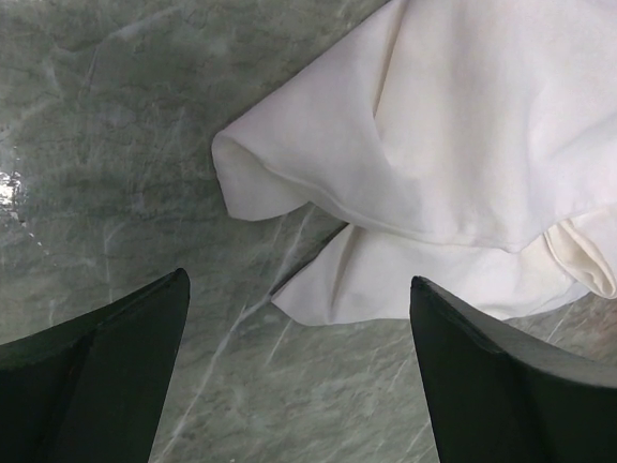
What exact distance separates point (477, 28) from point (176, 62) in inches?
4.49

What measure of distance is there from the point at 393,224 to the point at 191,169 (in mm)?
88

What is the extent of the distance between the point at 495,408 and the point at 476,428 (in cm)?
1.2

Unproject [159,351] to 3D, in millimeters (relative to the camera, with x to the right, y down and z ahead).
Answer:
(-44, 35, 123)

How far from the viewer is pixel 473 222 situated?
0.632ft

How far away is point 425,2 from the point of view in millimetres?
163

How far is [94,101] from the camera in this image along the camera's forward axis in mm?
147

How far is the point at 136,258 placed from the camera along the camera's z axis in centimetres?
17.5

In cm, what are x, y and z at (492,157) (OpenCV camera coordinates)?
(7.8, -3.2, 17.7)

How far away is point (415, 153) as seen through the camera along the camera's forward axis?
18.8 centimetres

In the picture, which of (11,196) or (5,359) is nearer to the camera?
(5,359)

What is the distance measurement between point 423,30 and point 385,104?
3.2cm

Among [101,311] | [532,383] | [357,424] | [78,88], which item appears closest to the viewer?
[532,383]

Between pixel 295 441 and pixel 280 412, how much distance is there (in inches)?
1.26

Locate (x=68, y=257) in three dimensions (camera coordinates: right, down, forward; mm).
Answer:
(-93, 10, 163)

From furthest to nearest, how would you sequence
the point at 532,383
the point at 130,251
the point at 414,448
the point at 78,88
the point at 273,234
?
1. the point at 414,448
2. the point at 273,234
3. the point at 130,251
4. the point at 78,88
5. the point at 532,383

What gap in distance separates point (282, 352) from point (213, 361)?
38 mm

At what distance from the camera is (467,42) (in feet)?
0.531

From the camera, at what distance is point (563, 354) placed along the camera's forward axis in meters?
0.082

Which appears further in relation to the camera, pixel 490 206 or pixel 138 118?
pixel 490 206

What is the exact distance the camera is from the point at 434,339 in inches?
4.71

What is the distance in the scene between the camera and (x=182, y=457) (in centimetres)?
22.9

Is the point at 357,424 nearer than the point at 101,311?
No
